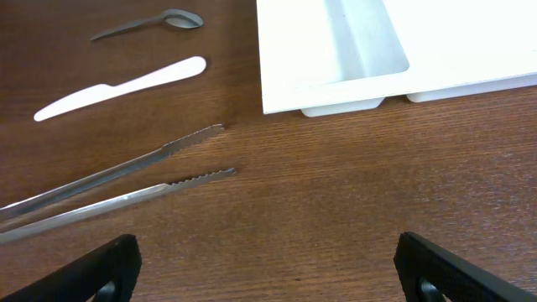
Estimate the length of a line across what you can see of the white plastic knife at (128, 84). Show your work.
True size: about 17.3 cm
Opposite edges: (38, 111), (205, 62)
Size in the image = sqrt((205 - 38)^2 + (111 - 62)^2) = 174 px
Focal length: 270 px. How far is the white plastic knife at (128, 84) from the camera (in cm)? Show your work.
Depth = focal length * true size / size in the image = 270 * 17.3 / 174 = 26.8 cm
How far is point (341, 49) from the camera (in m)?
0.24
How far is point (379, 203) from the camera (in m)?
0.17
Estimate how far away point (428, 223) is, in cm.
16.4
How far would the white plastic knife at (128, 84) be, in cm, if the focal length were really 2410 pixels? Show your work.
Depth = focal length * true size / size in the image = 2410 * 17.3 / 174 = 239.6 cm
